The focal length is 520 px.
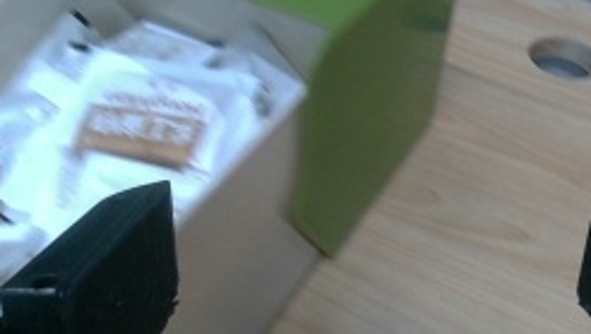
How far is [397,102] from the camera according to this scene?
24.5cm

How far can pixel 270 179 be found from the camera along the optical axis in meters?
0.170

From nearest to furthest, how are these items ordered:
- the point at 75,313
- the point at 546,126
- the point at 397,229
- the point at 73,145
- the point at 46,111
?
the point at 75,313
the point at 73,145
the point at 46,111
the point at 397,229
the point at 546,126

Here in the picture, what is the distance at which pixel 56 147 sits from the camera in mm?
199

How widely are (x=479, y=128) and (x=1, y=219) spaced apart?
254 mm

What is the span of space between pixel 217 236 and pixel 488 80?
0.256 meters

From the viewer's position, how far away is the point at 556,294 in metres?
0.236

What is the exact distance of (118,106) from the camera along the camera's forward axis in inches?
7.77

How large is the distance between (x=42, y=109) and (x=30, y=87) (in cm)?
1.5

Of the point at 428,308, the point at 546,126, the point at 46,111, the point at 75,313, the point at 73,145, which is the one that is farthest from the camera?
the point at 546,126

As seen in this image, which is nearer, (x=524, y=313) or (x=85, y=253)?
(x=85, y=253)

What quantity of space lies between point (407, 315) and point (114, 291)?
0.608 feet

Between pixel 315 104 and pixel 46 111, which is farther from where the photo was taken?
pixel 46 111

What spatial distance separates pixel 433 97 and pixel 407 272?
0.104 meters

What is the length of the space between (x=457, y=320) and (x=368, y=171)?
0.080 meters

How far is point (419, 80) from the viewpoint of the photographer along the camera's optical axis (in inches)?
10.25

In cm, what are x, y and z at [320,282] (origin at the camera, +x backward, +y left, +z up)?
(-24.8, -1.2, -5.5)

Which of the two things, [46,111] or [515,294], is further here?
[515,294]

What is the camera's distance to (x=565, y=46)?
377 mm

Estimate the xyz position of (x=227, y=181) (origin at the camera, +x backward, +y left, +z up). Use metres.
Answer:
(-0.148, 0.019, -0.004)

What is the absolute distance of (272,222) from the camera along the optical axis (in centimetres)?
18.8

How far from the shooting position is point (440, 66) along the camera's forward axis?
0.921 ft

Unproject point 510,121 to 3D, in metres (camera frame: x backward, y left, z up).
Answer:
(-0.319, -0.134, 0.028)
